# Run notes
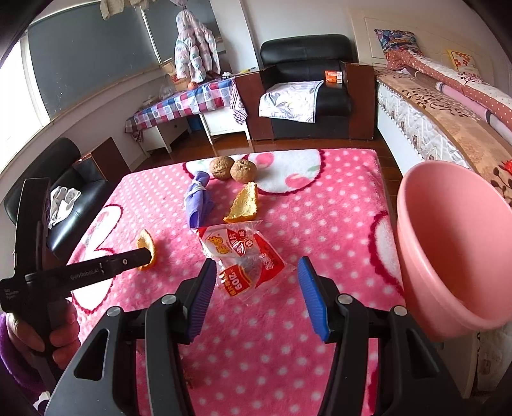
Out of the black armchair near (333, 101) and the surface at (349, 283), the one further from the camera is the black armchair near (333, 101).
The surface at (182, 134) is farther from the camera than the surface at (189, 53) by 841 millimeters.
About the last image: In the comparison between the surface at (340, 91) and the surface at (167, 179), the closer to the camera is the surface at (167, 179).
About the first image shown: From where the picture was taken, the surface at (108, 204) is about 345 millimeters away.
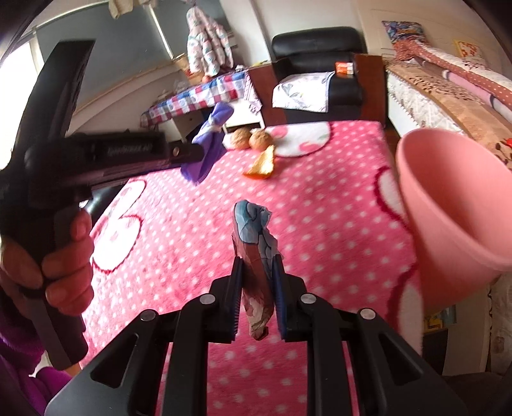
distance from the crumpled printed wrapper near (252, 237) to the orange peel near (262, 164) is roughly 161 millimeters
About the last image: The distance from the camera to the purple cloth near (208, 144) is 181 millimeters.
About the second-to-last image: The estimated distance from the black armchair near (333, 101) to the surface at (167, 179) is 1126 millimeters.
